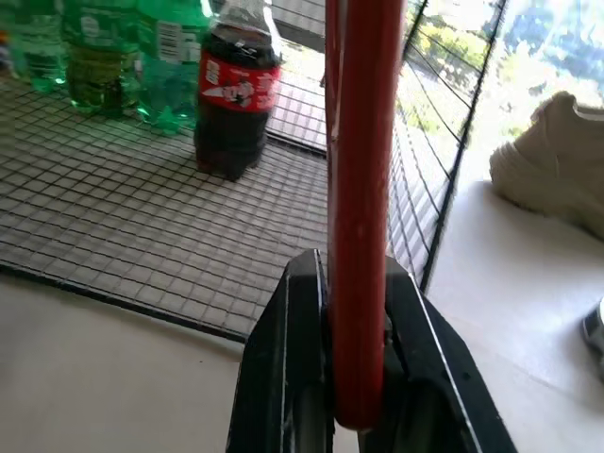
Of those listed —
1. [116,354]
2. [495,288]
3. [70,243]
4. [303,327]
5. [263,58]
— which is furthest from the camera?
[495,288]

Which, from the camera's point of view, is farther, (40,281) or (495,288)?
(495,288)

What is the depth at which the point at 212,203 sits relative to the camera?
0.914ft

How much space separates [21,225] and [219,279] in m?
0.119

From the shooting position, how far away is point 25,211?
0.220 m

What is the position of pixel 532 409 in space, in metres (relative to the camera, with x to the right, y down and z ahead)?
(0.133, 0.106, 0.210)

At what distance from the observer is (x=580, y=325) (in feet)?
0.930

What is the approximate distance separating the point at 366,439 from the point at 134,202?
23.4 centimetres

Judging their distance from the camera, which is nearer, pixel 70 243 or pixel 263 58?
pixel 70 243

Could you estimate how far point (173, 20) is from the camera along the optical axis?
0.276 meters

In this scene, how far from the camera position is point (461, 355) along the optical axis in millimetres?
63

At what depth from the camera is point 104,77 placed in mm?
303

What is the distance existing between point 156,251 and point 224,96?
115mm

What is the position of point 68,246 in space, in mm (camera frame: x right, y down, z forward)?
(-132, 13, 209)

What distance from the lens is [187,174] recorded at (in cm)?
29.9

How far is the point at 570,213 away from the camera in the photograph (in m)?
0.402

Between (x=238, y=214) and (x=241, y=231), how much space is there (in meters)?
0.020

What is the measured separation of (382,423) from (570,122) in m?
0.416

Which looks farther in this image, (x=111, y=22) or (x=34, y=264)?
(x=111, y=22)

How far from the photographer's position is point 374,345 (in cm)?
5.7

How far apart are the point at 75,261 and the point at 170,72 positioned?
17.4cm

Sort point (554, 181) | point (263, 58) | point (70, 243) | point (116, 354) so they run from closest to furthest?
1. point (116, 354)
2. point (70, 243)
3. point (263, 58)
4. point (554, 181)

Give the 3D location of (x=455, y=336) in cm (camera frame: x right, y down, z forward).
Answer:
(2.8, 2.0, 6.6)
